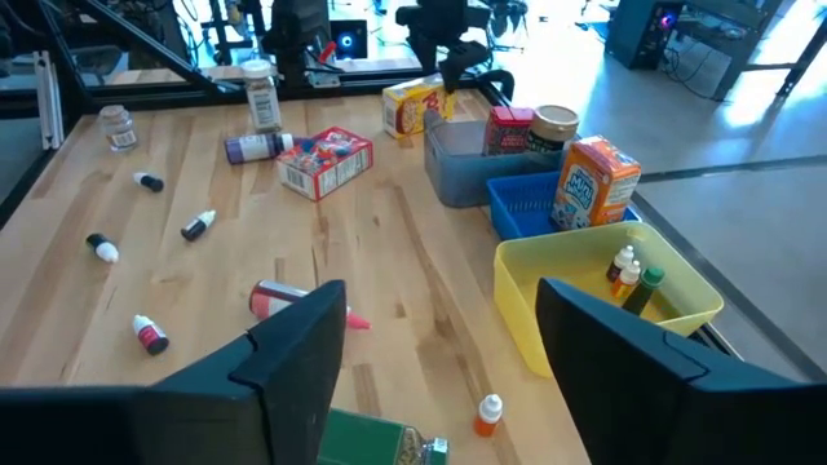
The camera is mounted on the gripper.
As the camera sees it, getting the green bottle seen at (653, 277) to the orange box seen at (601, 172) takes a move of 0.04m left, 0.11m up and 0.03m forward.
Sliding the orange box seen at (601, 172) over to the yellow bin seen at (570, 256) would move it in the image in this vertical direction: down.
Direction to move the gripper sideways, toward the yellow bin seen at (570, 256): right.
